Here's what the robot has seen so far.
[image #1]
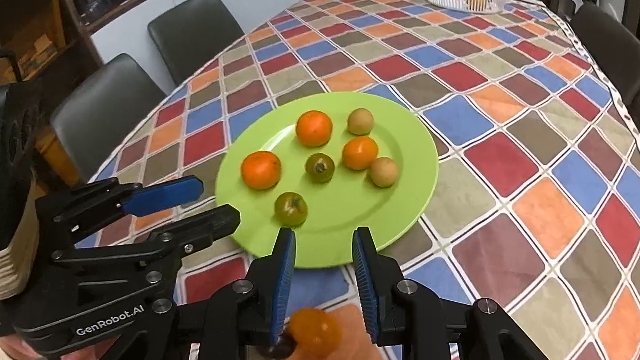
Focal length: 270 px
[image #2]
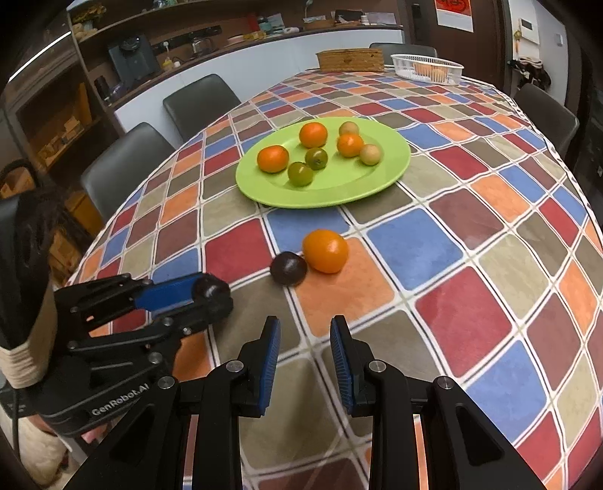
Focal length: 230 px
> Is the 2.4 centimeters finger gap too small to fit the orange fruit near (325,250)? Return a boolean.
true
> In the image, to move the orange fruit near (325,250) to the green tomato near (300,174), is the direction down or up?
up
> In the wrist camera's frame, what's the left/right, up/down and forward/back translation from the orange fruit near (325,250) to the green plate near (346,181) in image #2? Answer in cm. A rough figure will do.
3 centimeters to the right, then 8 centimeters up, then 7 centimeters forward
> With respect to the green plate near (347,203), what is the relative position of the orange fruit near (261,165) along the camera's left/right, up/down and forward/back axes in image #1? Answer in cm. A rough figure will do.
8 centimeters to the left, then 3 centimeters up, then 1 centimeter forward
